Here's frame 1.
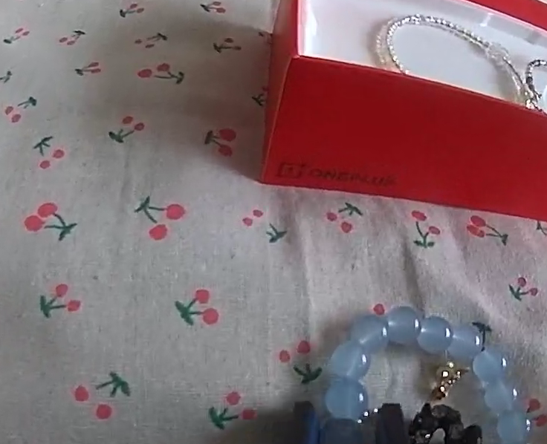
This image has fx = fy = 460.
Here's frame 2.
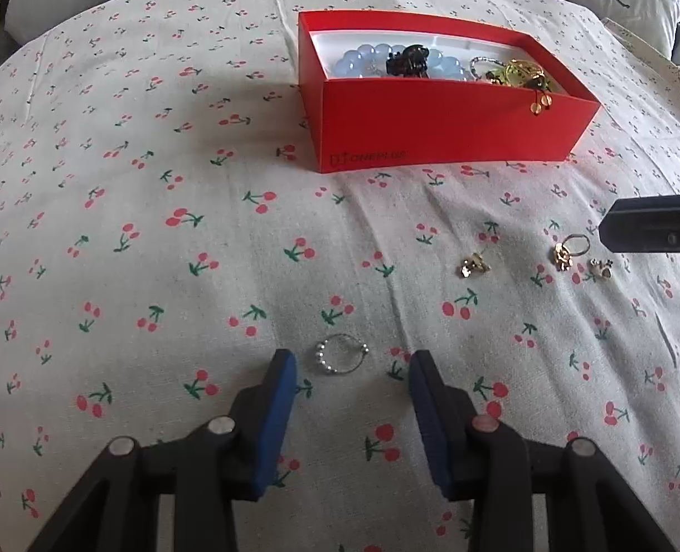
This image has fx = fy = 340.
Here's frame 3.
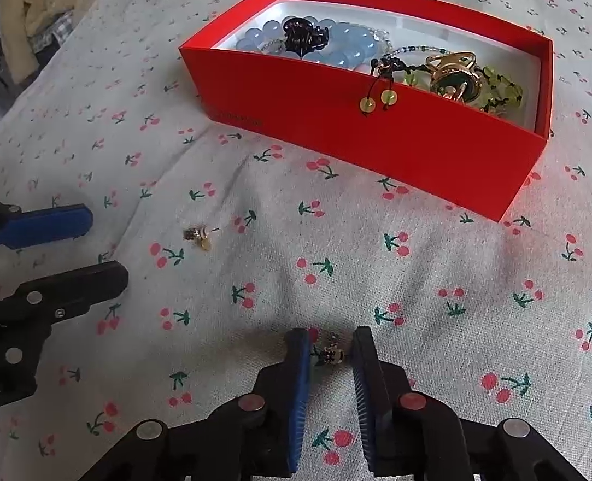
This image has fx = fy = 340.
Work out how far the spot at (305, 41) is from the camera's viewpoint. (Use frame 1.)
146 millimetres
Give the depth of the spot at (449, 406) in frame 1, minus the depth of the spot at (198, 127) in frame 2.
-57 millimetres
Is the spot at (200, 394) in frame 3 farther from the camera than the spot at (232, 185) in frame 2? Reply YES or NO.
NO
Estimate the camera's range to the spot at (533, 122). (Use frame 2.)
161 millimetres
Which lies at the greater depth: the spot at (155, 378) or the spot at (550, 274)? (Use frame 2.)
The spot at (550, 274)
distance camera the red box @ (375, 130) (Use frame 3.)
133 millimetres
